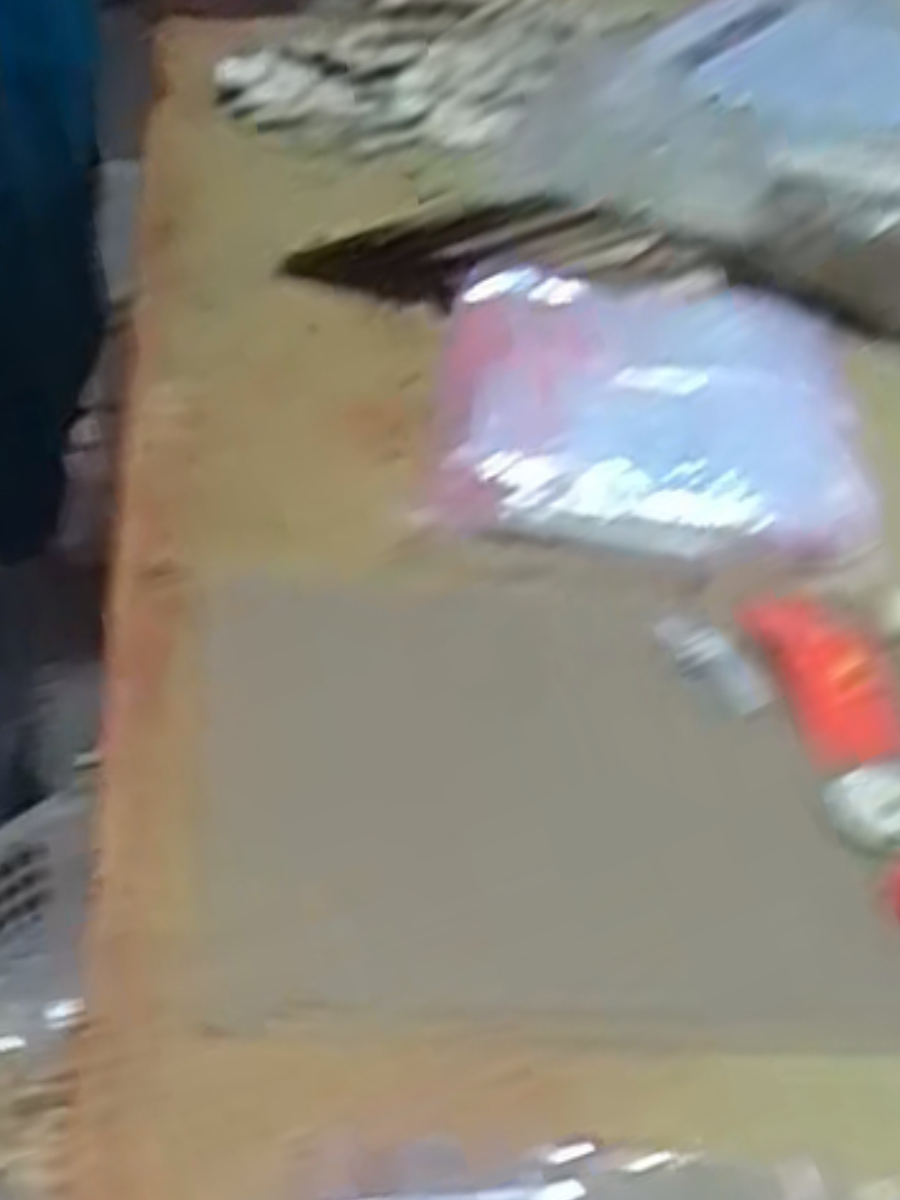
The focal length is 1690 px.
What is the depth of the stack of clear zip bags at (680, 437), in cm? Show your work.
Endpoints: (434, 407), (861, 437)
Physical span ≈ 17.5 cm
Span in the image = √((861 − 434)² + (437 − 407)²) = 428 px
Depth = focal length × physical span ÷ span in the image = 1690 × 17.5 ÷ 428 = 69.1 cm
